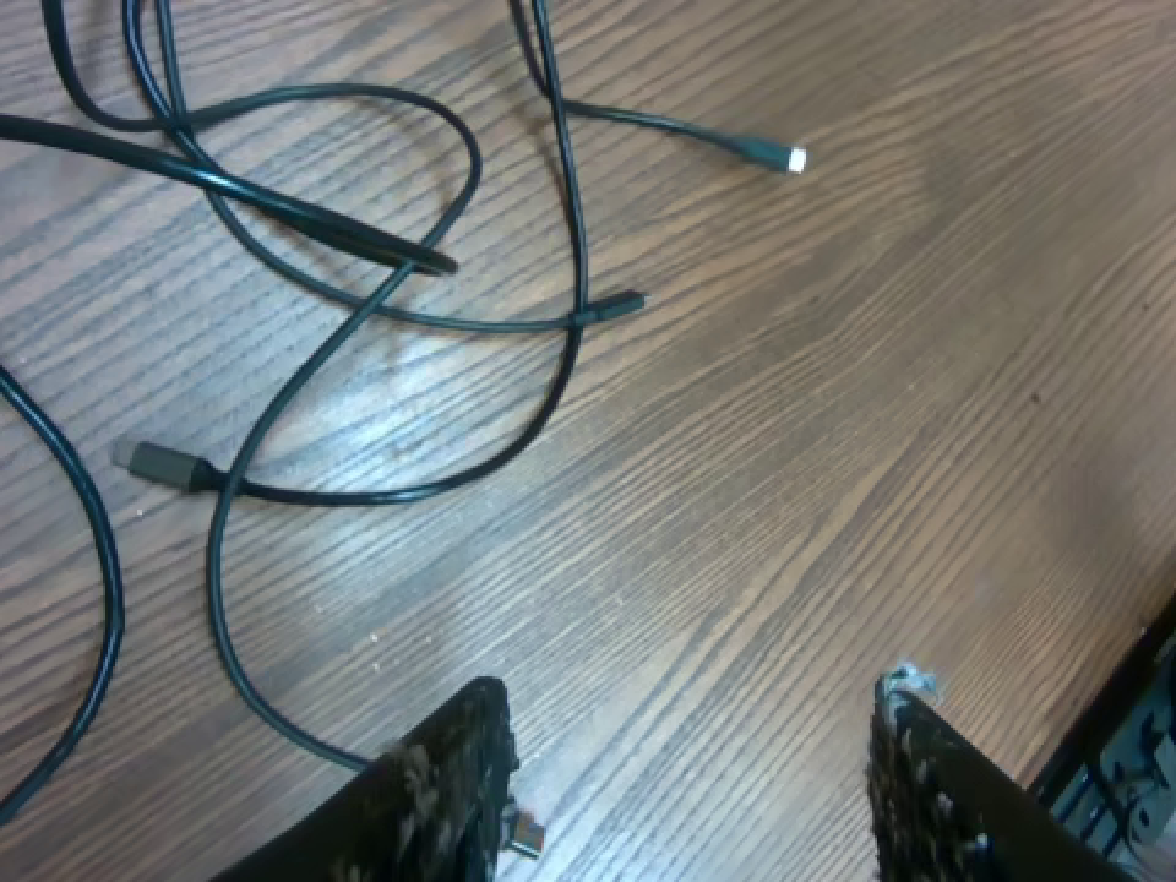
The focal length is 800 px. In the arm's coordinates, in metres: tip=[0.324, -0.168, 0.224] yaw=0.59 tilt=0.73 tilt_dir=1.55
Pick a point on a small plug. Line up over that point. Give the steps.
Small plug: pixel (153, 461)
Spot straight below the gripper: (417, 594)
Gap right in the picture: about -0.088 m
Gap up in the picture: about 0.045 m
Picture right, in the arm's axes = (cos(yaw), sin(yaw)) = (cos(0.59), sin(0.59)) = (0.831, 0.556)
Picture up, in the arm's axes = (-sin(yaw), cos(yaw)) = (-0.556, 0.831)
Move = gap right * picture right + gap up * picture up = -0.088 * (0.831, 0.556) + 0.045 * (-0.556, 0.831) = (-0.098, -0.012) m
Target = tip + move = (0.324, -0.168) + (-0.098, -0.012) = (0.226, -0.180) m
Length of the move = sqrt((-0.098)^2 + (-0.012)^2) = 0.099 m
Lined up before the move (within 0.02 m)? 0.099 >= 0.02, so no
